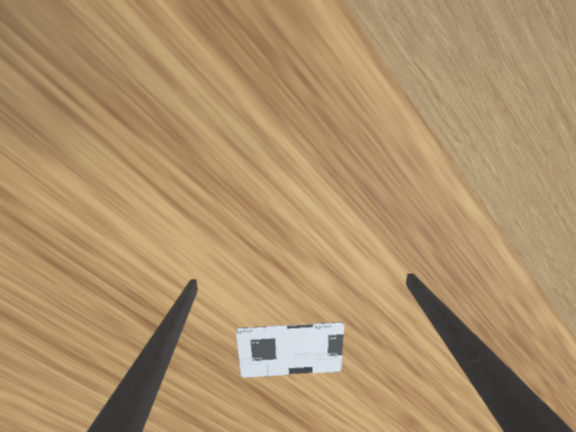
Checking: how far is the surface at 167,80 from my camera right now (metres)? Tell me briefly.
=> Roughly 0.172 m.
What's the camera's distance to the surface at 179,135 (metres)? Answer in a sentence.
=> The depth is 0.184 m.
Estimate how far the card at pixel 290,349 lies from the surface at 398,28 in the physical scene. Answer in metres. Tell me briefly.
=> roughly 0.960 m
How far is the surface at 305,14 from me, looking through this camera (metres)? Answer in a sentence.
=> I'd estimate 0.163 m.
What depth would a depth sensor at the camera report for the card at pixel 290,349 (metres)? Tell me briefly.
=> 0.256 m.
Checking: how far is the surface at 470,36 from the surface at 167,80 (metres)? Tell me briefly.
=> About 1.054 m apart.
In this picture, how far from the camera is the surface at 540,248 (metres)? Tell me briefly.
=> Approximately 1.224 m.
Roughly how far is the surface at 305,14 from the surface at 540,248 in the actual scene (metres)? Tell me briefly.
=> About 1.465 m, straight-line.
